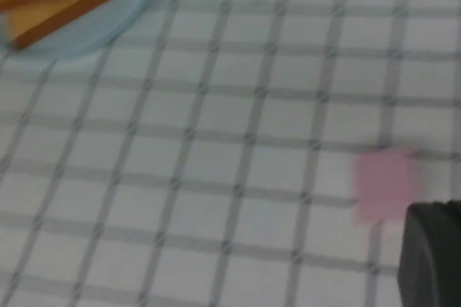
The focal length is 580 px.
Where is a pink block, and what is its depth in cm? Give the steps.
Pixel: (384, 184)
Endpoints: (385, 149), (391, 222)
Span in the image = sqrt((391 - 385)^2 + (222 - 149)^2) = 73 px
Real span: about 4.9 cm
Depth = focal length * real span / span in the image = 580 * 4.9 / 73 = 38.9 cm
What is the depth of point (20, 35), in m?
0.513
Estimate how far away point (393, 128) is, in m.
0.417
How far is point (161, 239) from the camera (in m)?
0.408
